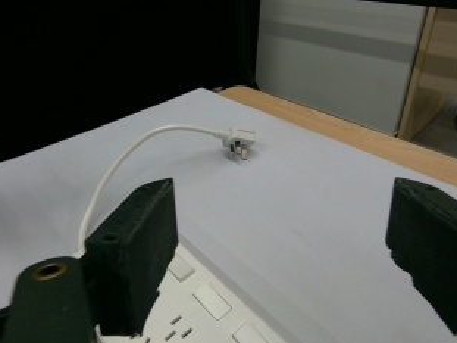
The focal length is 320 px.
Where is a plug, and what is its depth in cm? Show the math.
Position in the image: (238, 137)
Endpoints: (223, 131), (249, 145)
Span in pixels = √((249 - 223)² + (145 - 131)²) = 30 px
Physical span ≈ 3.8 cm
Depth = focal length × physical span / span in pixels = 320 × 3.8 / 30 = 40.5 cm
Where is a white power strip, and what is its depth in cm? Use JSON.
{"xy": [202, 320], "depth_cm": 21.8}
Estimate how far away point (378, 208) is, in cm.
33.4
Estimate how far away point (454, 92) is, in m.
1.239
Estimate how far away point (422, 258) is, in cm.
8.3
